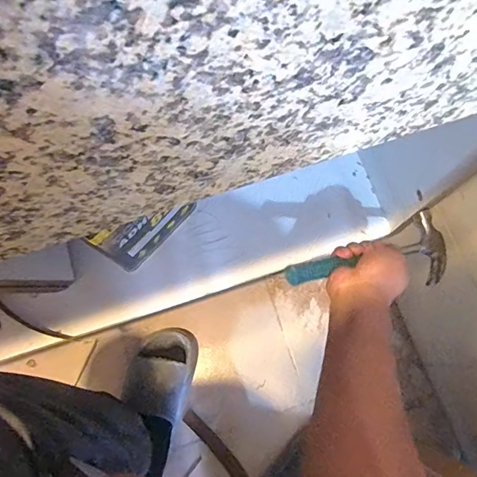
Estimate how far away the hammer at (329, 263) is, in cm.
53.8
